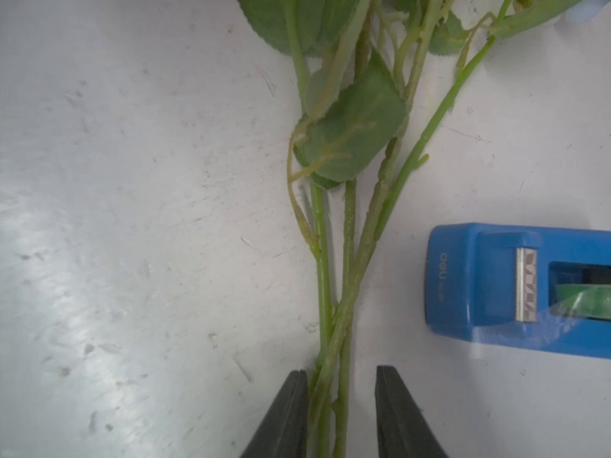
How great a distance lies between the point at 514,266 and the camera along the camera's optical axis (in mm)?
90

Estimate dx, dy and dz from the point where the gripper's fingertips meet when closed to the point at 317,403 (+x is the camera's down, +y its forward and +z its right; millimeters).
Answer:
(10, 3, -3)

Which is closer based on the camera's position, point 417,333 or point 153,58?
point 153,58

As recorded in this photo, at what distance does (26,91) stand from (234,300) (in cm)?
8.9

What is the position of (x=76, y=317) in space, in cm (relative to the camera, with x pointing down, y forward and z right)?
(2.6, 8.1, -7.1)

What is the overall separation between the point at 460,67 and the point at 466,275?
0.112 metres

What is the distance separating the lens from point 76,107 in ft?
0.281

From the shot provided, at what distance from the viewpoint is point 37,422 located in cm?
7.6

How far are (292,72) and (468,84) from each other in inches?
4.17

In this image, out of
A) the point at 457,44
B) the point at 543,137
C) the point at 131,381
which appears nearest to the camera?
the point at 131,381

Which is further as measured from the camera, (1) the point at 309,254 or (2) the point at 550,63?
(2) the point at 550,63

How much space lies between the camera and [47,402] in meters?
0.077

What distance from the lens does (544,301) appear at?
0.292 feet

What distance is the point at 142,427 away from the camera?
0.084 m

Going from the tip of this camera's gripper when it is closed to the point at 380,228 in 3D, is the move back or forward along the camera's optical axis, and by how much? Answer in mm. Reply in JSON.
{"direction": "forward", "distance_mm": 21}

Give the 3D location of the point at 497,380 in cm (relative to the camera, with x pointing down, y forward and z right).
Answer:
(7.9, 13.9, 10.7)

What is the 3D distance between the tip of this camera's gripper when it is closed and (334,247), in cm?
4.8

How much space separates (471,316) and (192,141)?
0.125m

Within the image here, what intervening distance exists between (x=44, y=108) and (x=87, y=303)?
58mm

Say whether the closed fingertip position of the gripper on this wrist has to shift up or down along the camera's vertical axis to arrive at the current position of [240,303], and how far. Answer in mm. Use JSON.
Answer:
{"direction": "up", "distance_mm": 26}

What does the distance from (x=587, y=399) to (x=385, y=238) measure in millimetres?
177

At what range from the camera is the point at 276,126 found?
0.107 meters

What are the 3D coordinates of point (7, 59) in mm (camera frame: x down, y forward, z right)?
(-48, 81, -90)

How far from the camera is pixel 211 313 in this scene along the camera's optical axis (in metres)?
0.094

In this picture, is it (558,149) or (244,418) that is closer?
(244,418)

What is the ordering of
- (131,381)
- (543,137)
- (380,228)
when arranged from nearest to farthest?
1. (131,381)
2. (380,228)
3. (543,137)

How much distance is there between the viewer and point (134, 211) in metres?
0.088
